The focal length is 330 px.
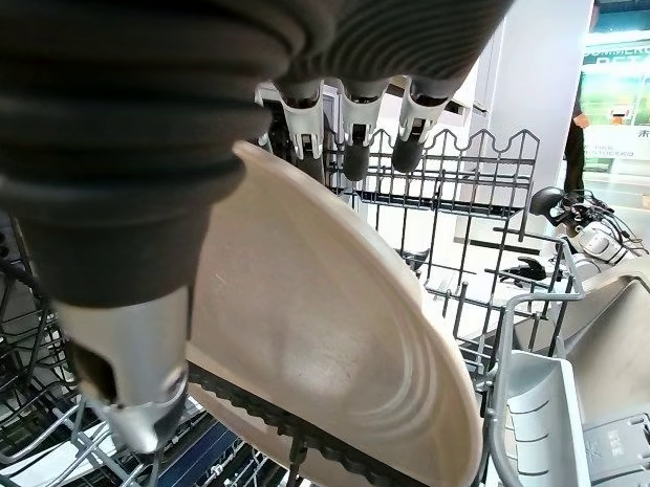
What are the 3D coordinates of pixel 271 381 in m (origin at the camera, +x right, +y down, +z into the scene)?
(-0.033, 0.084, 0.196)

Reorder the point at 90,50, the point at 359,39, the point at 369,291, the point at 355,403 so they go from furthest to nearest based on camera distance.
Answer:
the point at 355,403 → the point at 369,291 → the point at 359,39 → the point at 90,50

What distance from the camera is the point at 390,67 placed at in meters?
0.079

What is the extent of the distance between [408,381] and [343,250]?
0.063 meters

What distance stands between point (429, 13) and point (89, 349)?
0.285 feet

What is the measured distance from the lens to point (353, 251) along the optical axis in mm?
115

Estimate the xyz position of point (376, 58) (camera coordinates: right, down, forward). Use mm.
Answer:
(11, -40, 75)

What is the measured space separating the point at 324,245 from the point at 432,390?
69mm

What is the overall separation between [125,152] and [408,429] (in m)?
0.149

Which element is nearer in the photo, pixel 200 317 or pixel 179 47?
pixel 179 47

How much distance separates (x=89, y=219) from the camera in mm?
46

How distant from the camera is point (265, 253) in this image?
14.1 centimetres

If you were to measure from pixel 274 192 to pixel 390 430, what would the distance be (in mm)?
120

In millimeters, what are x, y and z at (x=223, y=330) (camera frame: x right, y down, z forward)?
(-60, 51, 191)

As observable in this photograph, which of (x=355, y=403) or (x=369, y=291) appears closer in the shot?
(x=369, y=291)

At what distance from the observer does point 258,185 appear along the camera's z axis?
118 millimetres

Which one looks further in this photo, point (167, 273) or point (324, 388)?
point (324, 388)

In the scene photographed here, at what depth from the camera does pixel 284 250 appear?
0.441ft

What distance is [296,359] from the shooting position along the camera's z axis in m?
0.180

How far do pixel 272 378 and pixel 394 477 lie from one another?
3.29 inches

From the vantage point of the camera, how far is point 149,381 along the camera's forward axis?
65mm

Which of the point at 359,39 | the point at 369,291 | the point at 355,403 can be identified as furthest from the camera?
the point at 355,403

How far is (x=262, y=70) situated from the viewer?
0.055 metres
